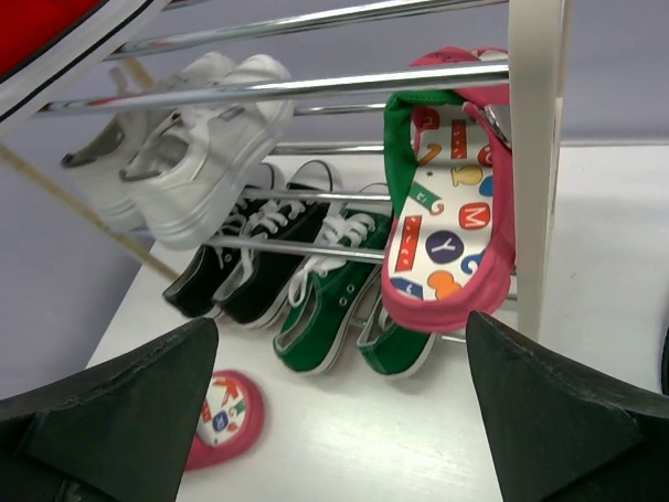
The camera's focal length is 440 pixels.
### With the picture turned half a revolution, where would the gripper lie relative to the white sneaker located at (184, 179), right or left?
left

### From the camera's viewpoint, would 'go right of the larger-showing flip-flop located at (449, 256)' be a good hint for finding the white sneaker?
no

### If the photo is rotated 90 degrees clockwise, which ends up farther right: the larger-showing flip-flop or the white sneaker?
the white sneaker

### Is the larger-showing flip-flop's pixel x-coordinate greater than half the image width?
yes

